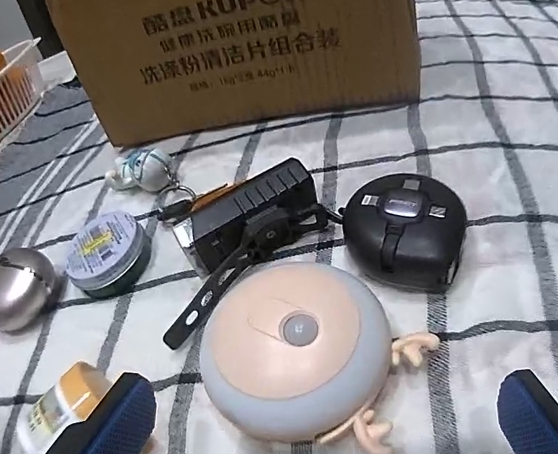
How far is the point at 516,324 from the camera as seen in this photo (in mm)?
149

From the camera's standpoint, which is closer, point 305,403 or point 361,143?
point 305,403

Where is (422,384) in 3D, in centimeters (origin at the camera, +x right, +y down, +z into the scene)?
(5.2, 5.7, 14.5)

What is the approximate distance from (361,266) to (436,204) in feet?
0.137

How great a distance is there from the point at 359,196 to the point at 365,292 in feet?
0.171

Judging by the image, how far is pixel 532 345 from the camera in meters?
0.141

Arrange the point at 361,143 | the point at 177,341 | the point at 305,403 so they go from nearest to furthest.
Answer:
the point at 305,403 → the point at 177,341 → the point at 361,143

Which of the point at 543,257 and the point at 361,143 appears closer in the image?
the point at 543,257

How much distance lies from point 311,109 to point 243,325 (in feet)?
0.595

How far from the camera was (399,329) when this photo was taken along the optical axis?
0.535 ft

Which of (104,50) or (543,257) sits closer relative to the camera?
(543,257)

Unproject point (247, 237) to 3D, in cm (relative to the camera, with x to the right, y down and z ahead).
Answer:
(-1.4, 0.5, 19.4)

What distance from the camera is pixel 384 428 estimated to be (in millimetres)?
127

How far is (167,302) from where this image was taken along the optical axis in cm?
20.5

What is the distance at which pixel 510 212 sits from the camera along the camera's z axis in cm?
18.9

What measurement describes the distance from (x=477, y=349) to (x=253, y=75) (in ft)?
0.687

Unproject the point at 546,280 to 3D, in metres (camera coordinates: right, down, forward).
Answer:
(0.113, 0.022, 0.158)

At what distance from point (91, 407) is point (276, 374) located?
6.7 cm

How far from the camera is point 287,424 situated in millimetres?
128

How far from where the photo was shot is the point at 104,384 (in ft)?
0.484

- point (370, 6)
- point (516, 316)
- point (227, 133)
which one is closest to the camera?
point (516, 316)

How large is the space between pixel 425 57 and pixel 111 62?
23.9 cm

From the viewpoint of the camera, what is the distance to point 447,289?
0.556ft
